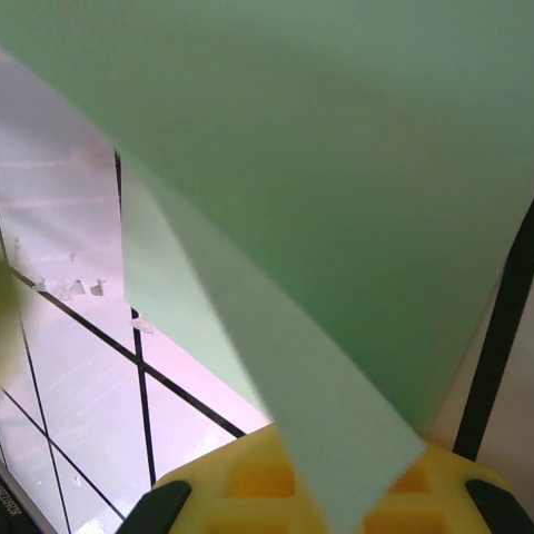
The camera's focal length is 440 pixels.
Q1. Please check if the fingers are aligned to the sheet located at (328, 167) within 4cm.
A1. no

